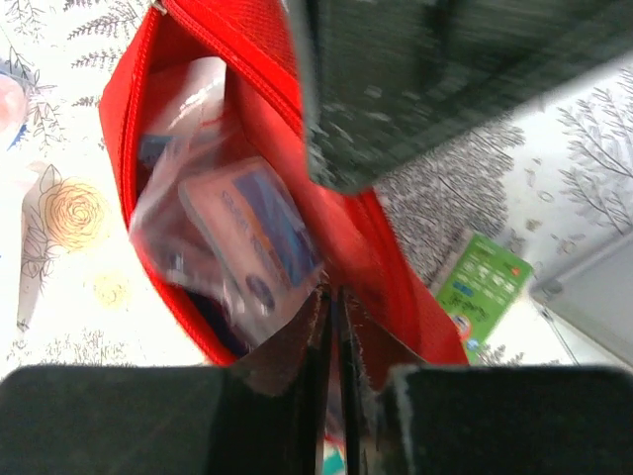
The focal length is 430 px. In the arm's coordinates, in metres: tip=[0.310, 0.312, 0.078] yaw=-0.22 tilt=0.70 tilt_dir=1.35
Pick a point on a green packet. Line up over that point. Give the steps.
Green packet: pixel (485, 277)
Spot straight below the gripper: (334, 294)
Error right in the image ≈ 0.072 m
Error up in the image ≈ -0.010 m, ignoring height (the point only appears above the landing spot because of the viewpoint)
Image right, in the arm's axes = (cos(yaw), sin(yaw)) = (cos(-0.22), sin(-0.22)) = (0.976, -0.218)
Image up, in the arm's axes = (-sin(yaw), cos(yaw)) = (0.218, 0.976)
Move = error right * image right + error up * image up = 0.072 * (0.976, -0.218) + (-0.010) * (0.218, 0.976) = (0.068, -0.025) m
Goal = tip + move = (0.310, 0.312) + (0.068, -0.025) = (0.378, 0.287) m
Distance to move = sqrt(0.068^2 + (-0.025)^2) = 0.072 m
Lined up already (within 0.02 m)? 0.072 >= 0.02, so no
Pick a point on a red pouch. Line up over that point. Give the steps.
Red pouch: pixel (234, 30)
Spot straight below the gripper: (334, 294)
Error right in the image ≈ -0.022 m
Error up in the image ≈ 0.075 m
Image right, in the arm's axes = (cos(yaw), sin(yaw)) = (cos(-0.22), sin(-0.22)) = (0.976, -0.218)
Image up, in the arm's axes = (-sin(yaw), cos(yaw)) = (0.218, 0.976)
Move = error right * image right + error up * image up = -0.022 * (0.976, -0.218) + 0.075 * (0.218, 0.976) = (-0.005, 0.078) m
Goal = tip + move = (0.310, 0.312) + (-0.005, 0.078) = (0.305, 0.390) m
Distance to move = sqrt((-0.005)^2 + 0.078^2) = 0.078 m
Lined up already (within 0.02 m)? 0.078 >= 0.02, so no
